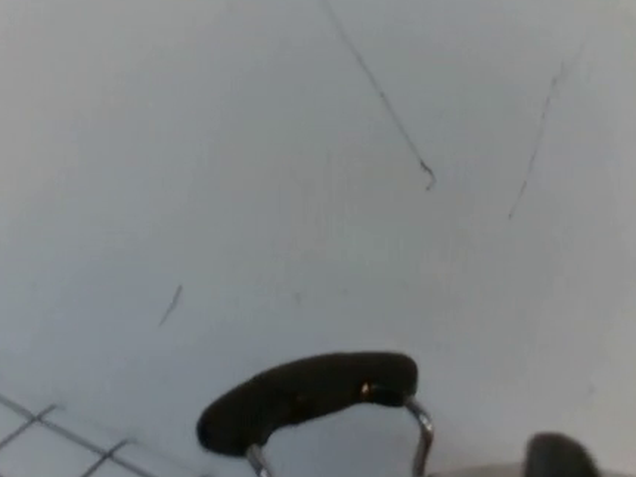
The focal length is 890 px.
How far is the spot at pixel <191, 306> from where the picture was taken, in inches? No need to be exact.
About 17 inches from the camera.

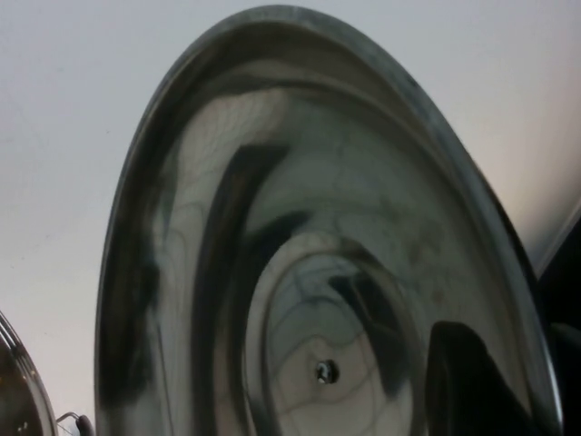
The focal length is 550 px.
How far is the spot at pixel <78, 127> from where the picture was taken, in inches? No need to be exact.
About 21 inches from the camera.

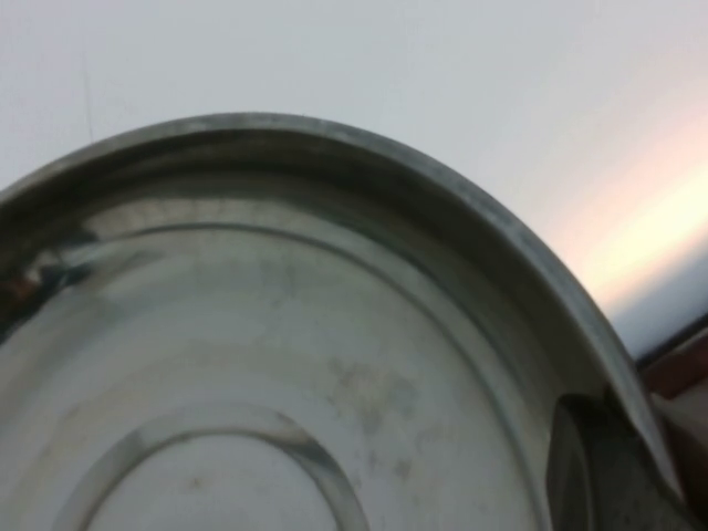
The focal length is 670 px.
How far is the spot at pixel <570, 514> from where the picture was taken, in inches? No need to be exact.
About 4 inches from the camera.

